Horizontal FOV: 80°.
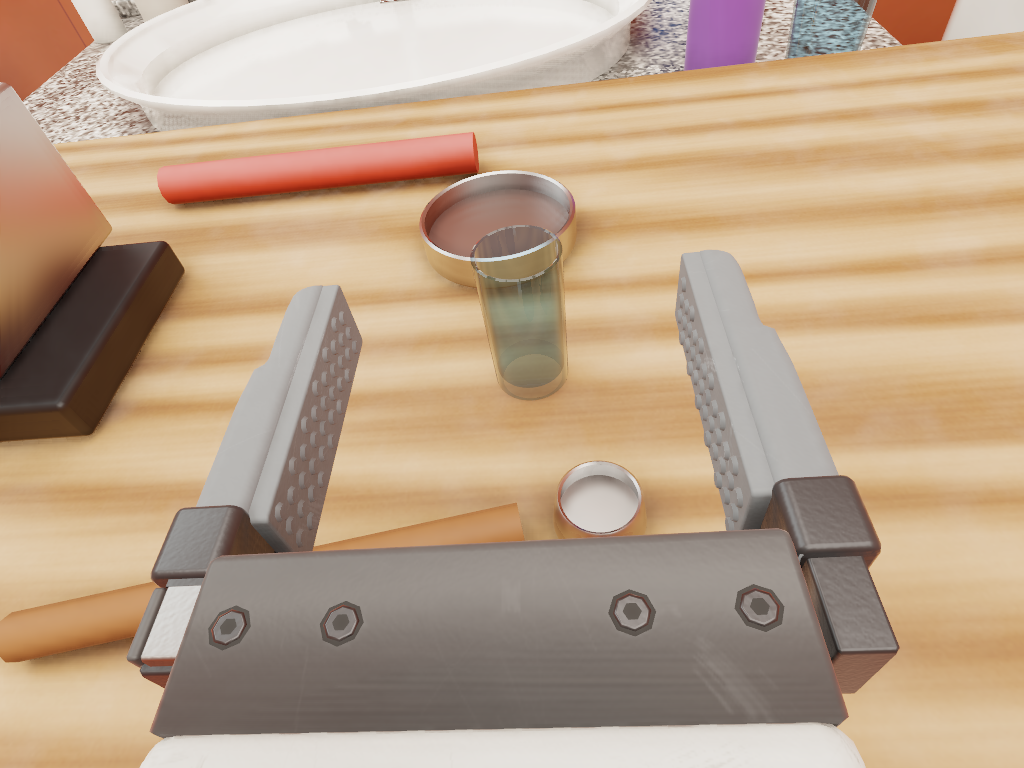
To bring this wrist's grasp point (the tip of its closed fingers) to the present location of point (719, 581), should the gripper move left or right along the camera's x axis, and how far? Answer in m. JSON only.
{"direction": "right", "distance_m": 0.022}

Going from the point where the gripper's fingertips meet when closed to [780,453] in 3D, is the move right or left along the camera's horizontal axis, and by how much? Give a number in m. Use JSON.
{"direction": "right", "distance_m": 0.038}

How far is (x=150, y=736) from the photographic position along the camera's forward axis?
0.669 ft

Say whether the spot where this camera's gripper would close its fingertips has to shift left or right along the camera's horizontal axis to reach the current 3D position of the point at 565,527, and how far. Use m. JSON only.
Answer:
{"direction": "right", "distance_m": 0.020}

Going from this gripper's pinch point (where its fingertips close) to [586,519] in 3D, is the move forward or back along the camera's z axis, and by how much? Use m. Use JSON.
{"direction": "forward", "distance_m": 0.099}

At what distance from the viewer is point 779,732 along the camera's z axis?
0.06 meters

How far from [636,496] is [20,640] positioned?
0.23 meters

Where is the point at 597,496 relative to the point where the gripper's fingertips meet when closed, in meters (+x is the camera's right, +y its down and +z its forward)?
(0.033, 0.061, 0.105)

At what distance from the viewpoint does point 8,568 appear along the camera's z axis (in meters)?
0.25

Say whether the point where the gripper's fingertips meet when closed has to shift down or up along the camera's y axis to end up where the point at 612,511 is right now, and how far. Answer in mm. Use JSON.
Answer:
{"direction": "down", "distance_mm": 66}

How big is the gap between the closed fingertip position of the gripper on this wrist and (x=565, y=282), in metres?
0.21

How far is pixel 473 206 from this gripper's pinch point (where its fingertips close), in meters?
0.27

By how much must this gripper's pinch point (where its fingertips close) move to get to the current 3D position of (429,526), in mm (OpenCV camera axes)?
(-30, 70, 96)

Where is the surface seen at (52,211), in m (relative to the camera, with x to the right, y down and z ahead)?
(-0.249, -0.093, 0.330)

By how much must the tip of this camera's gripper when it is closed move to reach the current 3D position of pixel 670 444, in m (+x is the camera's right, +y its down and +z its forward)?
(0.067, 0.043, 0.127)

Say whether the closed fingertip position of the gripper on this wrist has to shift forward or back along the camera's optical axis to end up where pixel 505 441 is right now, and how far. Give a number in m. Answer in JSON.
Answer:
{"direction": "forward", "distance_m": 0.138}

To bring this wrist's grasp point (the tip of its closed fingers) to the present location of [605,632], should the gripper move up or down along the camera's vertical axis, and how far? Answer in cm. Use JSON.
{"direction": "down", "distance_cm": 4.4}

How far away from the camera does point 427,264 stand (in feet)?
1.17
